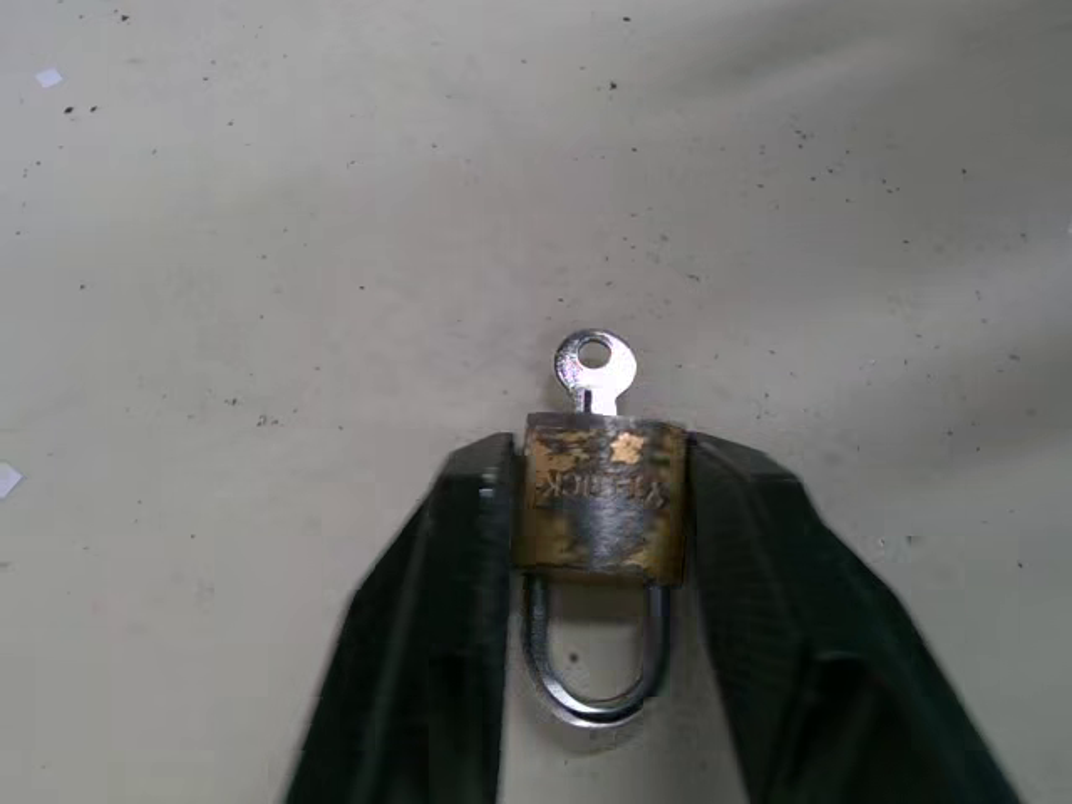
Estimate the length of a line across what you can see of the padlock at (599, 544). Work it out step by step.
True span ≈ 5.7 cm
Opposite edges: (586, 727), (614, 335)
Span in the image = √((614 - 586)² + (727 - 335)²) = 393 px
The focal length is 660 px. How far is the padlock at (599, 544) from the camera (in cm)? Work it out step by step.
Depth = focal length · true span / span in the image = 660 · 5.7 / 393 = 9.6 cm
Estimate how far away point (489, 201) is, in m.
0.12
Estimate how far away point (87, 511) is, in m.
0.10
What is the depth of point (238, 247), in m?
0.12
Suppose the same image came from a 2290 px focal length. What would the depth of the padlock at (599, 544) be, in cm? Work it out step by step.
Depth = focal length · true span / span in the image = 2290 · 5.7 / 393 = 33.2 cm
